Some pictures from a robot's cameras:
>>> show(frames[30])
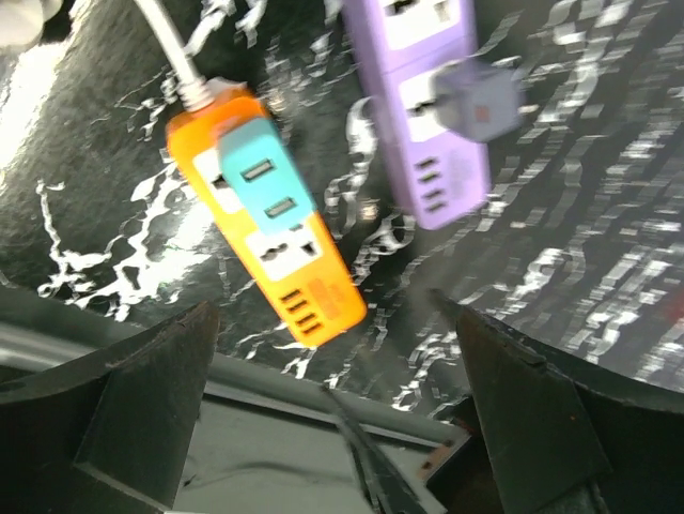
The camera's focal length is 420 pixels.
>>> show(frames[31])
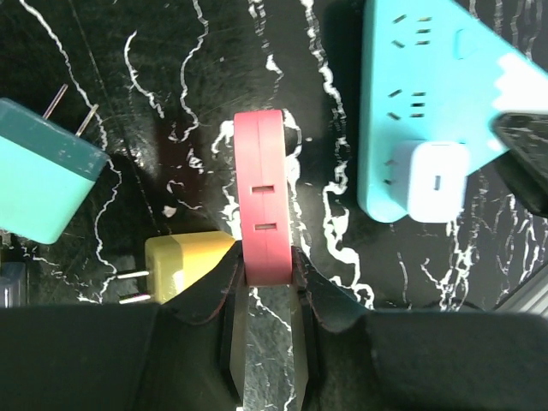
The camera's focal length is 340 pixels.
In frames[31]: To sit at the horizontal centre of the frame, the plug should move right.
